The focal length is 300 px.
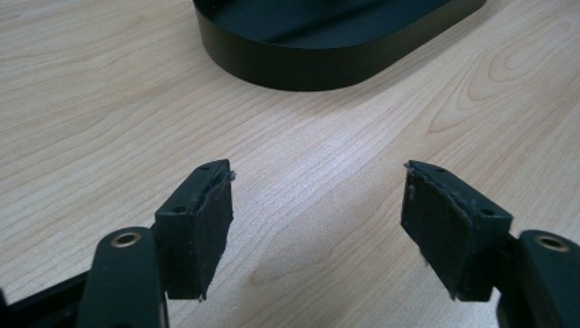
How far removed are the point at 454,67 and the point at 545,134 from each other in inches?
2.79

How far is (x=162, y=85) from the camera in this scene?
18.9 cm

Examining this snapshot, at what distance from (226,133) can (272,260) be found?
3.02 inches

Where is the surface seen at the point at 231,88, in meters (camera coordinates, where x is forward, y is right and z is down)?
(0.189, -0.037, -0.049)

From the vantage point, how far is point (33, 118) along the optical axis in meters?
0.169

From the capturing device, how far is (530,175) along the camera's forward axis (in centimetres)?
15.6

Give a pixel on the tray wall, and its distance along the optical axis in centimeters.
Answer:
[308,64], 17.4 centimeters

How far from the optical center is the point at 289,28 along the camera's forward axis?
230 mm

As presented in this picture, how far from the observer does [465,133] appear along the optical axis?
0.565 ft

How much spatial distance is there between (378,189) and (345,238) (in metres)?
0.032

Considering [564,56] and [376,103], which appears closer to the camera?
[376,103]

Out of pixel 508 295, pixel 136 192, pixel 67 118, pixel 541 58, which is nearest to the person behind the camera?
pixel 508 295

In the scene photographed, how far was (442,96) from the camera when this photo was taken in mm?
191

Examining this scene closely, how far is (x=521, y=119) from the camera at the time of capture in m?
0.180

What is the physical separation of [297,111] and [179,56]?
3.80 inches

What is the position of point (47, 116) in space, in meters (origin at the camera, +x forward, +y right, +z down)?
(0.170, -0.141, -0.028)

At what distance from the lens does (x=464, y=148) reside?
165 mm

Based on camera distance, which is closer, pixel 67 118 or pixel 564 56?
pixel 67 118
